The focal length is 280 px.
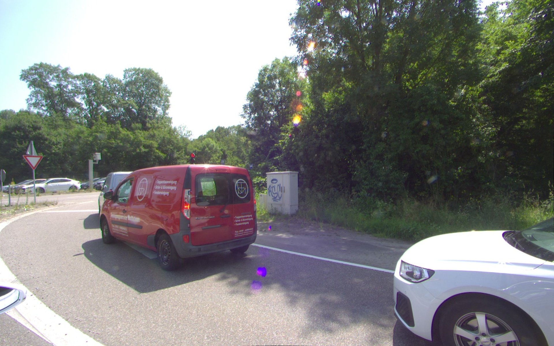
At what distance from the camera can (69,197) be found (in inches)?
825

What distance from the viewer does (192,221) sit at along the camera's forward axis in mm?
4572

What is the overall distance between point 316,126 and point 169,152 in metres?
46.9

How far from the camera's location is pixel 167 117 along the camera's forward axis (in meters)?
70.3

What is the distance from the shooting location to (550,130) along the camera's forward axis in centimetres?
1145

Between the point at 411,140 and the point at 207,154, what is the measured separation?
5842 cm

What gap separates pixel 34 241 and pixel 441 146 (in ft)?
42.5

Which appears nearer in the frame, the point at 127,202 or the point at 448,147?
the point at 127,202

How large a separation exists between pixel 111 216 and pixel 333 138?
31.0 feet

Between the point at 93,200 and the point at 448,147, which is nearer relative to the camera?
the point at 448,147

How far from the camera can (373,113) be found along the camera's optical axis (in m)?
12.2

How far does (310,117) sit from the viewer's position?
1520 centimetres

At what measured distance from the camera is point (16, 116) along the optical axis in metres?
49.3

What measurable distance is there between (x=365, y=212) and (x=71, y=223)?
10.2m

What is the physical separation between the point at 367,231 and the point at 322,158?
4.51 metres

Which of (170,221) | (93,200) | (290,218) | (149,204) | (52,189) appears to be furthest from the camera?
(52,189)

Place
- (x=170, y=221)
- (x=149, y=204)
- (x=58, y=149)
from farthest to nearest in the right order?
1. (x=58, y=149)
2. (x=149, y=204)
3. (x=170, y=221)

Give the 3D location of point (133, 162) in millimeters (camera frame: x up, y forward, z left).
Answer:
(2588, 49148, 24900)

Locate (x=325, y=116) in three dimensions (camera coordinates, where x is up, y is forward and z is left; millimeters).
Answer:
(2898, 13835, -2347)

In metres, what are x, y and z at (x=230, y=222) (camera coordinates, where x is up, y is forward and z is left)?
(-0.76, 5.08, 0.84)

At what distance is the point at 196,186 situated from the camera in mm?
4664

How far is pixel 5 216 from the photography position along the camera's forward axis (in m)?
10.9

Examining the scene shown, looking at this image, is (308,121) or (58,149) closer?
(308,121)
